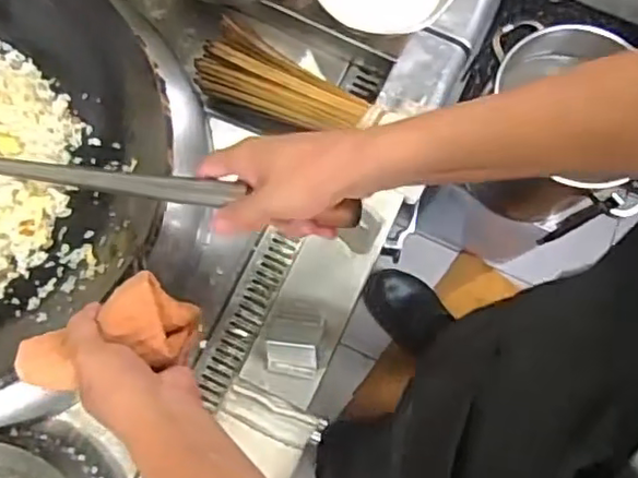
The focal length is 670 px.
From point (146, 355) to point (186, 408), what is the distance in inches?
2.53

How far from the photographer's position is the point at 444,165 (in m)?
0.465

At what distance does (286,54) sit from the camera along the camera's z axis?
2.805 ft

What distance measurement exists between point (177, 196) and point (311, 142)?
0.450 feet

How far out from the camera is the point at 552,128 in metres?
0.443

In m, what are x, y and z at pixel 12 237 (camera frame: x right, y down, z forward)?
(-0.299, -0.004, 0.656)

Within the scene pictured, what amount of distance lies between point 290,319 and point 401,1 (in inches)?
14.48

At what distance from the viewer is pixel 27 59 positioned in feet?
2.246

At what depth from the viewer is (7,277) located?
648 mm

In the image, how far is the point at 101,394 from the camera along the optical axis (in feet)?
1.577

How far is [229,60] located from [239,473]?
0.482 m

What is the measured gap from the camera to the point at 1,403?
67.9 cm

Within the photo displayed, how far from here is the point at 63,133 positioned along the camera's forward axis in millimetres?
675

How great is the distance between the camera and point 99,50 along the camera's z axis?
66.9 centimetres

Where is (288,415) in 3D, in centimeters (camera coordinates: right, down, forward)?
(-3.1, 17.6, 70.7)

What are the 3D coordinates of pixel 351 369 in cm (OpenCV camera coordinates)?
(6.8, 27.0, 146.0)
